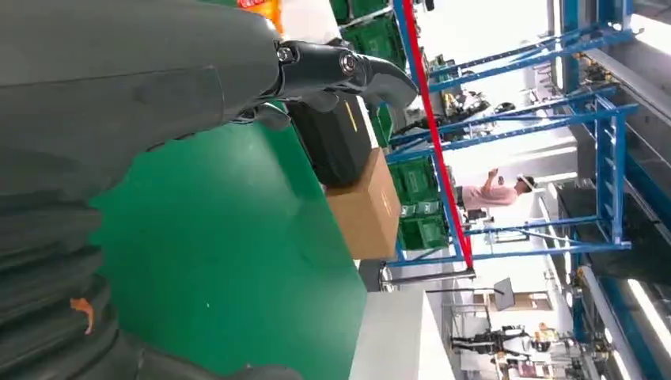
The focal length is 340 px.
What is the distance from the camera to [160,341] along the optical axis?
0.37 meters

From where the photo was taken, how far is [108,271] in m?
0.33
